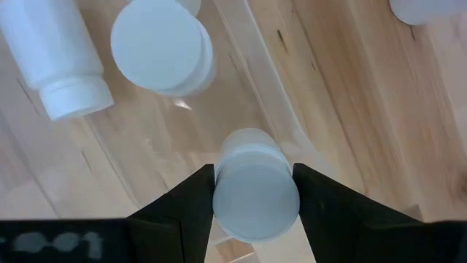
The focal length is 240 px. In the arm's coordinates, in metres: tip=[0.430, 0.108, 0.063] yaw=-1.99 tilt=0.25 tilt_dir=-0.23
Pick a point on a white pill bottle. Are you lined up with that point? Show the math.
White pill bottle: at (255, 191)
Where the gripper would land: (256, 175)
Error right in the picture ≈ -0.001 m
Error up in the picture ≈ -0.002 m
Picture right, in the arm's axes = (cos(yaw), sin(yaw)) = (cos(-1.99), sin(-1.99)) = (-0.407, -0.913)
Picture up, in the arm's axes = (-sin(yaw), cos(yaw)) = (0.913, -0.407)
Move = error right × picture right + error up × picture up = -0.001 × (-0.407, -0.913) + (-0.002) × (0.913, -0.407) = (-0.001, 0.002) m
New position = tip + move = (0.430, 0.108) + (-0.001, 0.002) = (0.429, 0.110) m
Distance to move = √((-0.001)² + 0.002²) = 0.002 m
Lined up (within 0.02 m)? 0.002 < 0.02, so yes
